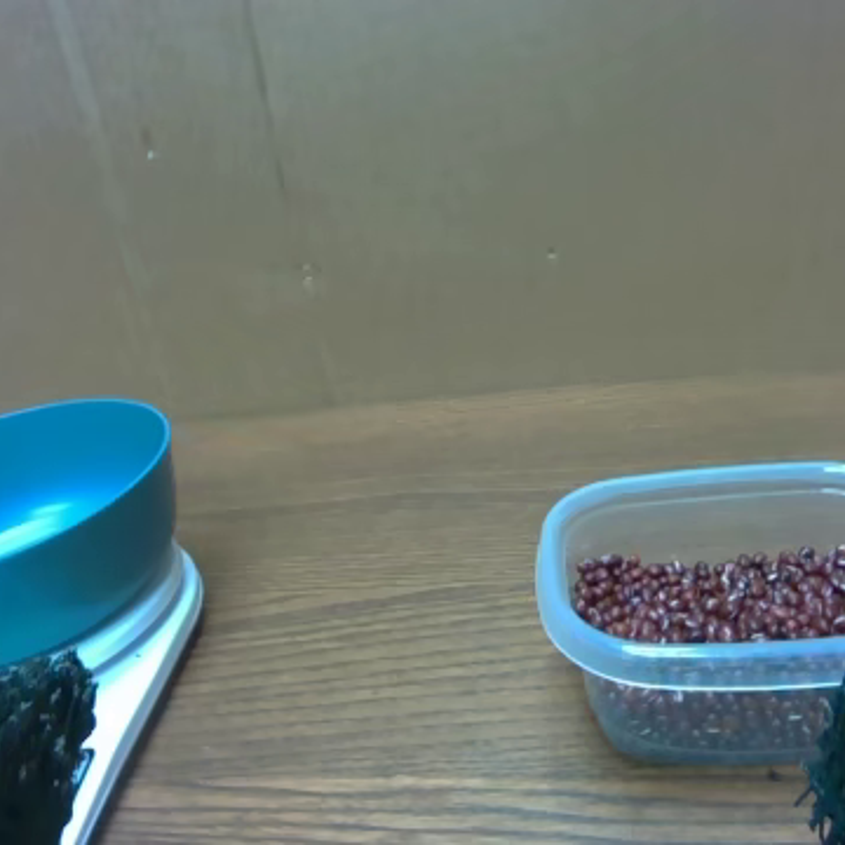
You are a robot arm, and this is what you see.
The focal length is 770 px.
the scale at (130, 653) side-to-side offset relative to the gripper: left 15.7 cm
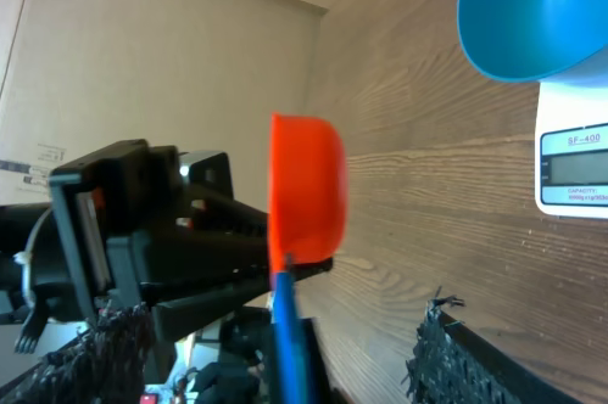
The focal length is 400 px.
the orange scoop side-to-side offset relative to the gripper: right 0.7 cm
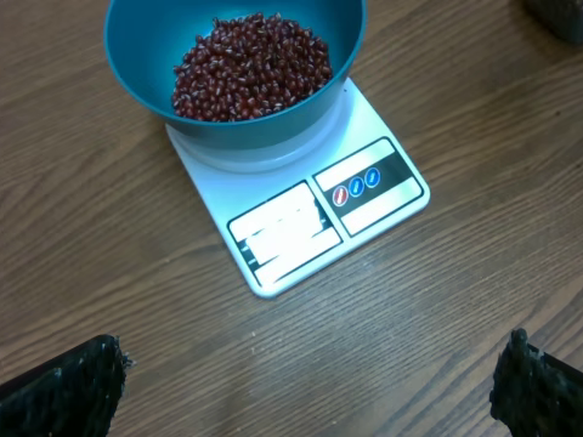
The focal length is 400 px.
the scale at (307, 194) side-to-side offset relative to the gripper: left 0.6 cm
